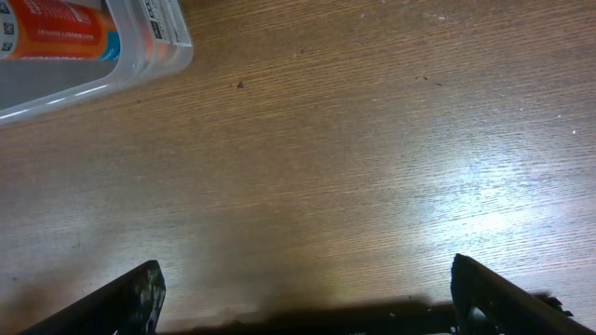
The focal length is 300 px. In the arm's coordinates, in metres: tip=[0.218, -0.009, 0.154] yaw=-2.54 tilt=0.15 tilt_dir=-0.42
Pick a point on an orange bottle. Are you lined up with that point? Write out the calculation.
Orange bottle: at (52, 29)
Spot straight below the gripper: (312, 149)
Offset right in the picture ≈ -0.110 m
Offset up in the picture ≈ 0.079 m
Picture right, in the arm's axes = (cos(yaw), sin(yaw)) = (cos(-2.54), sin(-2.54)) = (-0.824, -0.566)
Picture up, in the arm's axes = (-sin(yaw), cos(yaw)) = (0.566, -0.824)
Move = offset right * picture right + offset up * picture up = -0.110 * (-0.824, -0.566) + 0.079 * (0.566, -0.824) = (0.135, -0.003) m
Goal = tip + move = (0.218, -0.009) + (0.135, -0.003) = (0.353, -0.012) m
Length of the move = sqrt(0.135^2 + (-0.003)^2) = 0.135 m
Lined up (within 0.02 m)? 0.135 >= 0.02, so no
